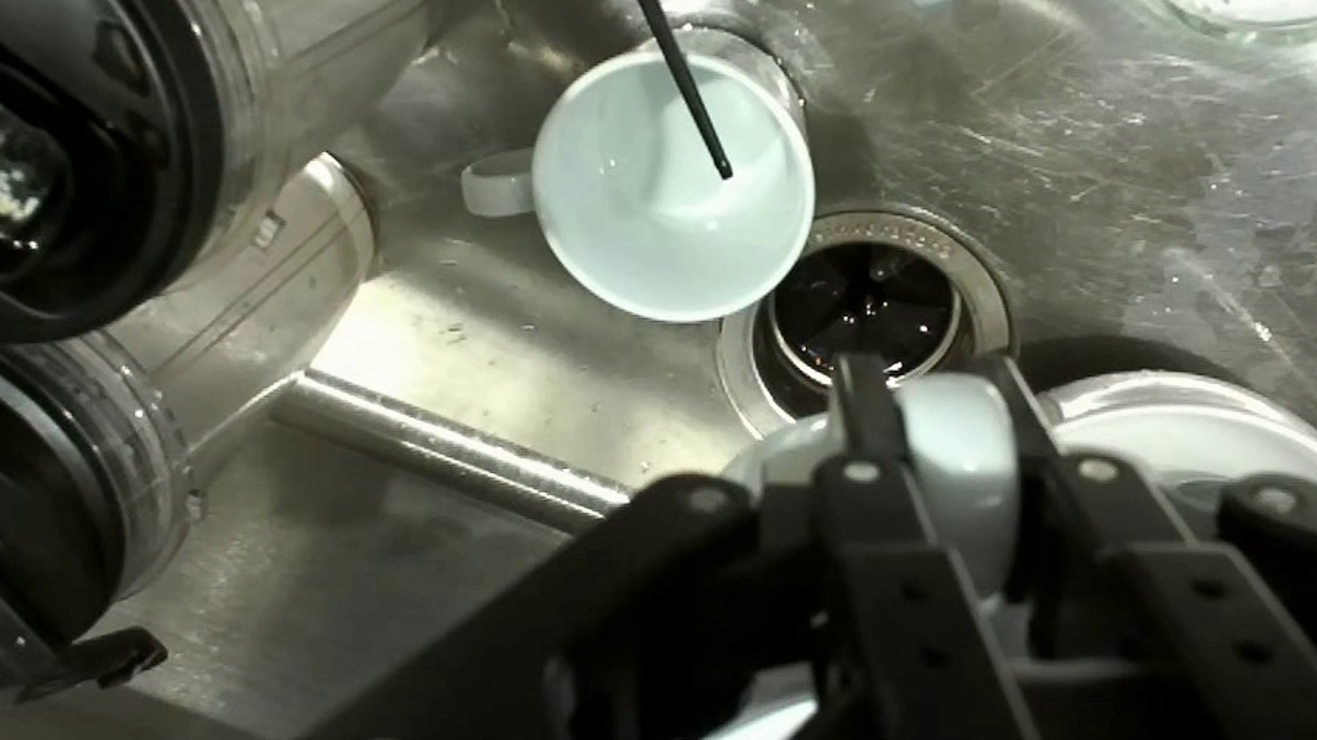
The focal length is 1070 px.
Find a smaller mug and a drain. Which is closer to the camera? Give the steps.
Smaller mug: at (679, 241), depth ≈ 34.8 cm
Drain: at (887, 292), depth ≈ 44.0 cm
Comparison: 34.8 < 44.0
Answer: smaller mug
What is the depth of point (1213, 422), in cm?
36.6
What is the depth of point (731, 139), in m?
0.329
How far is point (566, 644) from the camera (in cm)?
9.7
